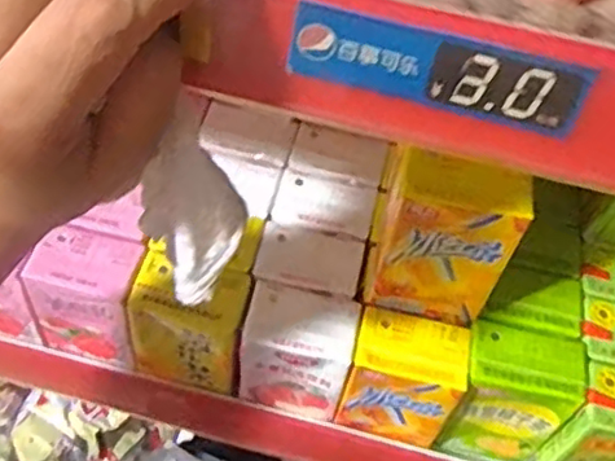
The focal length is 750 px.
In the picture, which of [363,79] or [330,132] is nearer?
[363,79]

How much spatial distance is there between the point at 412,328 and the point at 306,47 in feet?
0.87

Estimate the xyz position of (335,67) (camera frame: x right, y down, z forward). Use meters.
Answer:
(0.008, -0.046, 0.211)

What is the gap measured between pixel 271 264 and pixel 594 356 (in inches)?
7.72

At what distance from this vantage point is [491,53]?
197 millimetres

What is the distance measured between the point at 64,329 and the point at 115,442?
0.25 metres

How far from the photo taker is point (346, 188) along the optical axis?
0.49 meters

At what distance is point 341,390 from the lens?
45.6 centimetres

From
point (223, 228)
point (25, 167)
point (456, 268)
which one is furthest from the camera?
point (456, 268)

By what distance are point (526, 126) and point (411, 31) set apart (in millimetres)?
42

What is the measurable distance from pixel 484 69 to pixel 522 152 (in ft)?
0.10

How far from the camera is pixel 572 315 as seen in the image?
0.45 m

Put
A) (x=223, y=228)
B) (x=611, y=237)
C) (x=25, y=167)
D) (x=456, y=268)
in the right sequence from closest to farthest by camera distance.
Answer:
1. (x=25, y=167)
2. (x=223, y=228)
3. (x=456, y=268)
4. (x=611, y=237)

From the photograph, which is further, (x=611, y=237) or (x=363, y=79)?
(x=611, y=237)

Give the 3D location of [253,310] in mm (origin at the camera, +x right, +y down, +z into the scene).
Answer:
(-32, 46, 435)

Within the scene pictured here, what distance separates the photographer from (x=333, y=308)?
0.44 metres

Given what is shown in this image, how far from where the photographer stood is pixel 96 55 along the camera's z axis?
0.573 feet

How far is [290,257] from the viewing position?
46.0cm

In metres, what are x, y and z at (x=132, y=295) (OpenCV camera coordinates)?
(-0.101, 0.038, 0.433)

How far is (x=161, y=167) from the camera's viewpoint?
23.8 centimetres

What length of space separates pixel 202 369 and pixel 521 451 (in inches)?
8.27

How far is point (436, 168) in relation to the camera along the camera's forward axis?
0.37 metres

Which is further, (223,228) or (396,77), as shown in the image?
(223,228)
